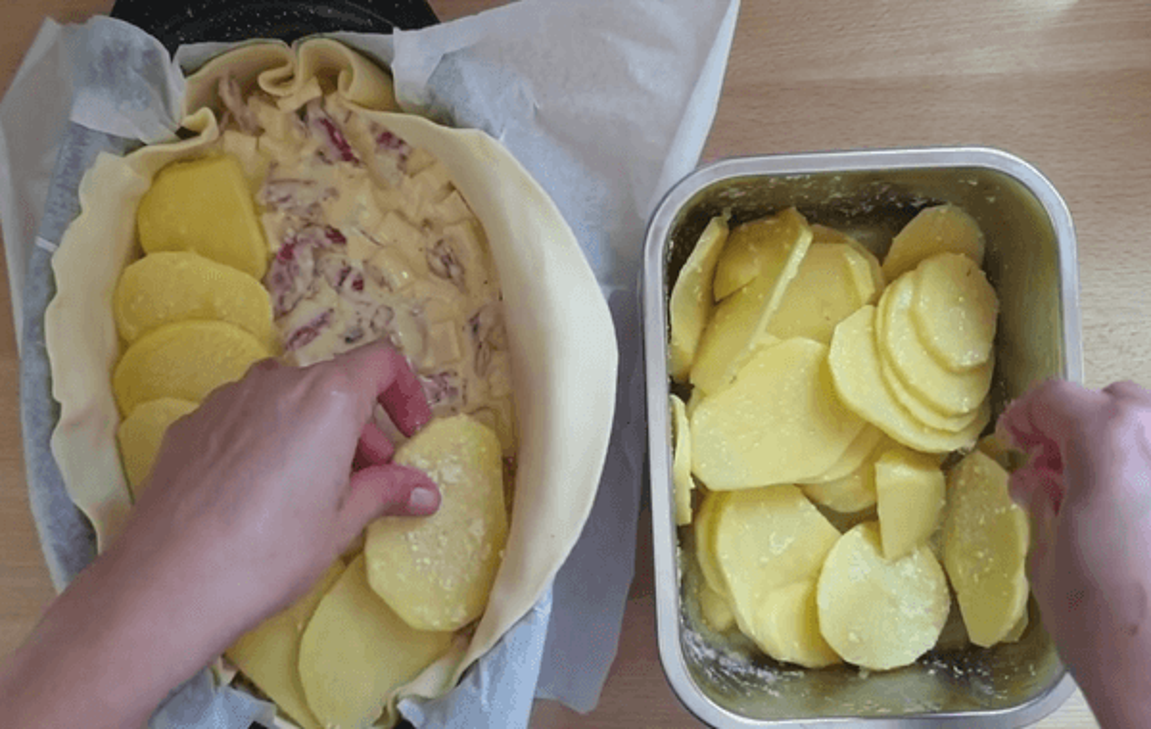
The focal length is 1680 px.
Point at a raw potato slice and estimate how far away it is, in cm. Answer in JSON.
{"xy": [447, 538], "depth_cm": 72.6}
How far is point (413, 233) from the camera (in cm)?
76.4
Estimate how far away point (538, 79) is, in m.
0.769
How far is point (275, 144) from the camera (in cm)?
76.6
